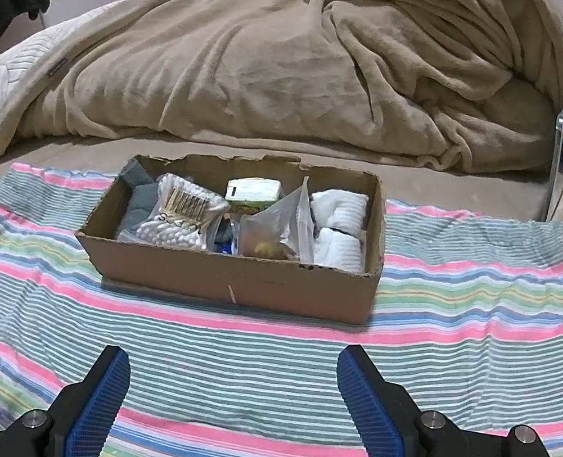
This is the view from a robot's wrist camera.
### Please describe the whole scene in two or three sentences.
An open cardboard box holding several small items, including clear plastic bags and rolled white fabric, rests on a striped multicoloured cloth. A large tan blanket is heaped behind it. Two dark gripper fingers with blue inner surfaces extend into view from the bottom of the picture.

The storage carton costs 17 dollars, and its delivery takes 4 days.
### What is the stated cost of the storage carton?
The storage carton costs 17 dollars.

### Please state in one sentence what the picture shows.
The picture shows a gripper facing an open container of assorted small items placed on patterned fabric, with a heaped blanket behind it.

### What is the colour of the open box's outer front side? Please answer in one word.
Brown

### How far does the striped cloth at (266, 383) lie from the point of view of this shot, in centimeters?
Roughly 23.6 centimetres.

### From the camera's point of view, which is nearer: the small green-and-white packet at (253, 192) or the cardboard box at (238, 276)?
The cardboard box.

